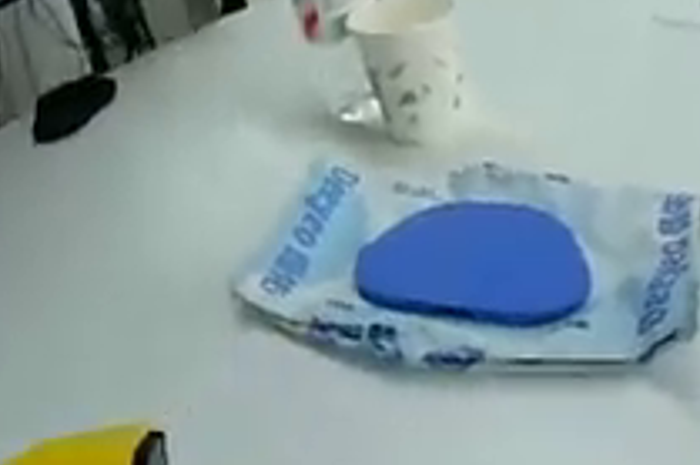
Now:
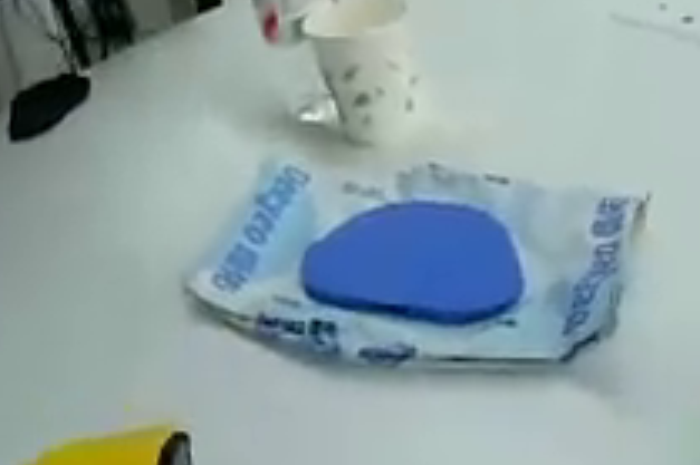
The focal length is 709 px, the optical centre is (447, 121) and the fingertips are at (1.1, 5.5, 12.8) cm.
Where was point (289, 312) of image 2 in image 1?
[344, 316]
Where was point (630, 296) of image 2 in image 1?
out of view
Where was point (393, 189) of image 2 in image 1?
[445, 188]
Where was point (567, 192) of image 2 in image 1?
[622, 191]
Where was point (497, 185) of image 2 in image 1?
[557, 184]
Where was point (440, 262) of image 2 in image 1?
[501, 263]
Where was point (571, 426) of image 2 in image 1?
[647, 429]
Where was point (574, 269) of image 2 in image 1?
[643, 268]
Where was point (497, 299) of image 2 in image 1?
[565, 300]
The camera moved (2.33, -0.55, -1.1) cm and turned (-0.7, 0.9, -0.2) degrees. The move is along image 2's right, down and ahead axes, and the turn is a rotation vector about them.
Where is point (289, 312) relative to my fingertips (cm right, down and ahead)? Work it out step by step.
In image 1: (344, 316)
Lens distortion: too large to triangulate
Depth ~ 31.7 cm
Right of the camera ~ -7.4 cm
Down from the camera ~ 8.9 cm
Offset = (right, down, depth) - fingertips = (-7.4, 8.9, 31.7) - (1.1, 5.5, 12.8) = (-8.5, 3.4, 18.9) cm
Between the fingers? no
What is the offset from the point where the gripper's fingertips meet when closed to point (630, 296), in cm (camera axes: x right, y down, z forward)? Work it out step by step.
In image 1: out of view, so can't triangulate
Depth ~ 30.1 cm
Right of the camera ~ 8.1 cm
Down from the camera ~ 7.8 cm
Offset = (right, down, depth) - fingertips = (8.1, 7.8, 30.1) - (1.1, 5.5, 12.8) = (7.0, 2.3, 17.3) cm
Between the fingers? no
